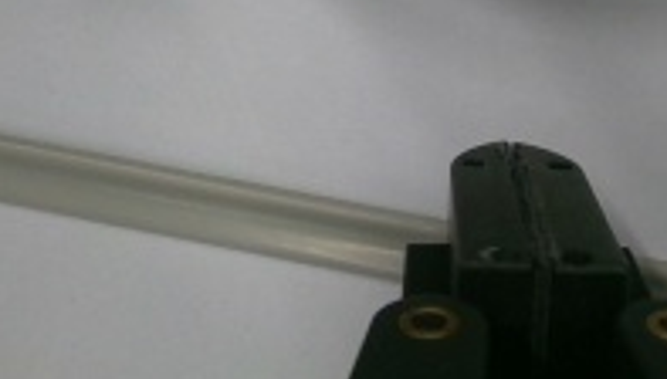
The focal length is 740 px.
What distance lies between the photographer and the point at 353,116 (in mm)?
130

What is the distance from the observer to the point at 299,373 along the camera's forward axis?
0.333ft

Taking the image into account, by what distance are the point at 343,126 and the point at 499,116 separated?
0.030 metres

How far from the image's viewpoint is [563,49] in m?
0.126

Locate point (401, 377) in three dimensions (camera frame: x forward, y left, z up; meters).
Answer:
(0.061, -0.006, -0.015)

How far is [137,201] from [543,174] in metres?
0.059

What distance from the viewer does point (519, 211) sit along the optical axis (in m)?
0.082

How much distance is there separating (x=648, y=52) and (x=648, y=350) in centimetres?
7.6

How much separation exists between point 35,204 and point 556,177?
3.02 inches

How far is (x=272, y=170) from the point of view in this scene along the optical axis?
11.2 cm

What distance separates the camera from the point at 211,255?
0.358ft

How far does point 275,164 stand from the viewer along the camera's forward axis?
11.3 centimetres

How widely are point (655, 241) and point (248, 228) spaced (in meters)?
0.057

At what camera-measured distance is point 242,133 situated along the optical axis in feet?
0.405

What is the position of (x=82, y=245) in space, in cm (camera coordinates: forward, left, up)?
(11.2, 3.5, -0.8)

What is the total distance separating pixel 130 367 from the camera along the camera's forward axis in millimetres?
116

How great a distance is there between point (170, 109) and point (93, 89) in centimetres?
1.6

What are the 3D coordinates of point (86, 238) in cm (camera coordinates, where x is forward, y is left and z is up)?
(11.3, 3.5, -0.7)
